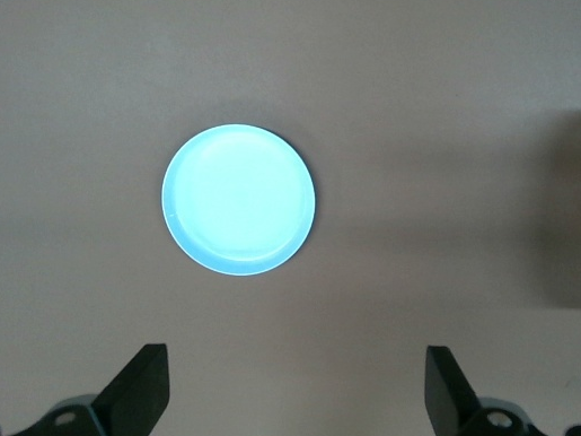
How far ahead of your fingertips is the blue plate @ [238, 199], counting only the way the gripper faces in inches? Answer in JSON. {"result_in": 15.1}
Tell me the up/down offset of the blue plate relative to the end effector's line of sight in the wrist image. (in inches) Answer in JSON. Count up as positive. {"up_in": 1.4}
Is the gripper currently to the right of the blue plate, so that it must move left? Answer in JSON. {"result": true}
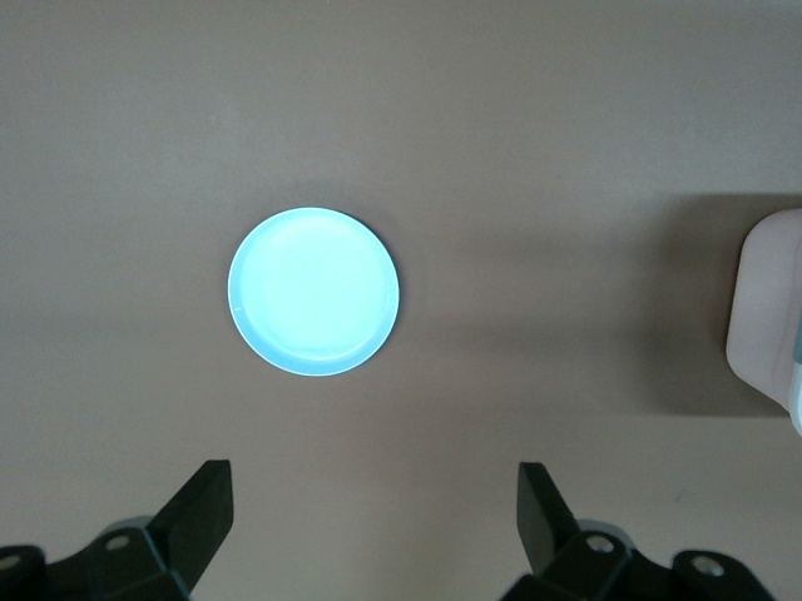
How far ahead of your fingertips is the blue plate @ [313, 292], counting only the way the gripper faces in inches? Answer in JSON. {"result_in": 15.0}
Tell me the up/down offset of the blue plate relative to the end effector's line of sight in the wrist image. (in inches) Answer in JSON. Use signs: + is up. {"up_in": 1.7}
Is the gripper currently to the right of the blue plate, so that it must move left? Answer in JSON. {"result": true}
